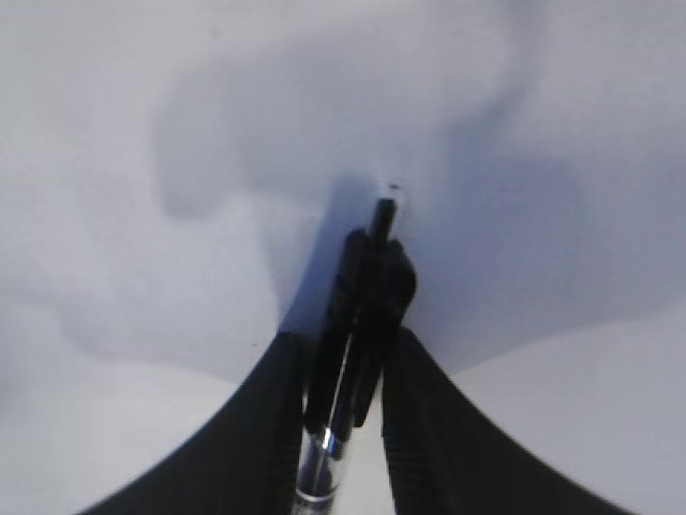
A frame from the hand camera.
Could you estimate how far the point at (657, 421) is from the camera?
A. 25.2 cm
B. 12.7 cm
B. 12.7 cm
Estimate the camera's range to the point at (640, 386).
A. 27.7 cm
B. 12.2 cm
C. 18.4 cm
B. 12.2 cm
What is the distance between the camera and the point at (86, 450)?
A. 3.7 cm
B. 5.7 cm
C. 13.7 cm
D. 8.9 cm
C. 13.7 cm
